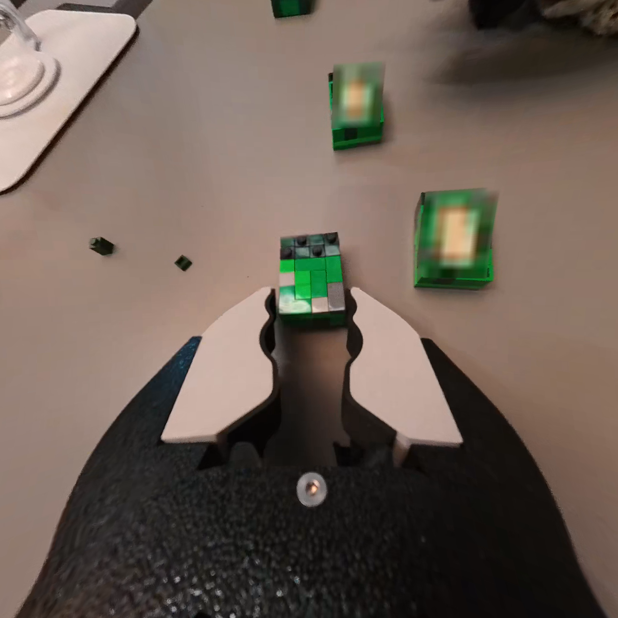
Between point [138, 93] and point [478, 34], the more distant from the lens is point [138, 93].
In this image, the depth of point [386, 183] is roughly 0.165 m.
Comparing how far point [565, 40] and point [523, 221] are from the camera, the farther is point [565, 40].
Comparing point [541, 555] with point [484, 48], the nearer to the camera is point [541, 555].
